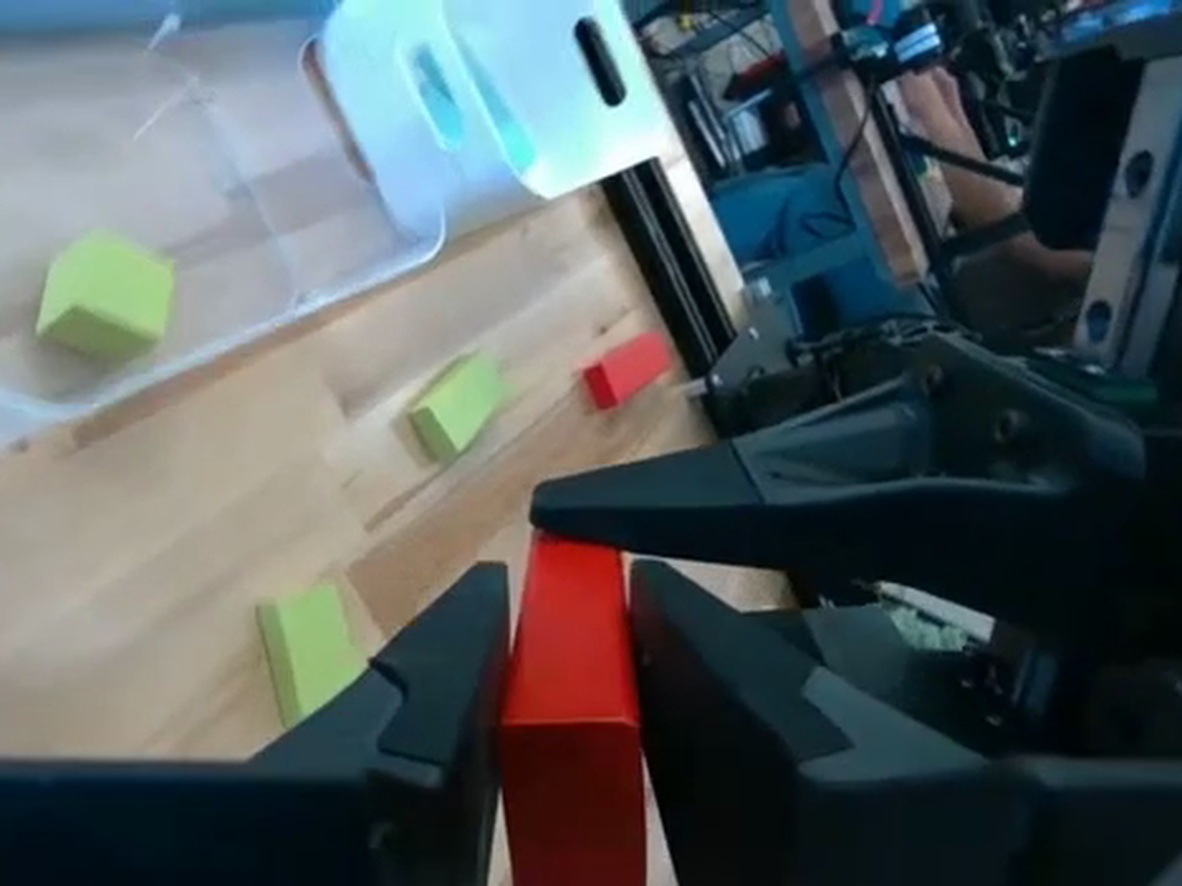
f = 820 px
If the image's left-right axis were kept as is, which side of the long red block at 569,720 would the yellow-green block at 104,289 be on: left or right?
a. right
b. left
b
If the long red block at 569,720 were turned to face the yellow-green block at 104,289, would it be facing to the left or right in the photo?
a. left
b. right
a
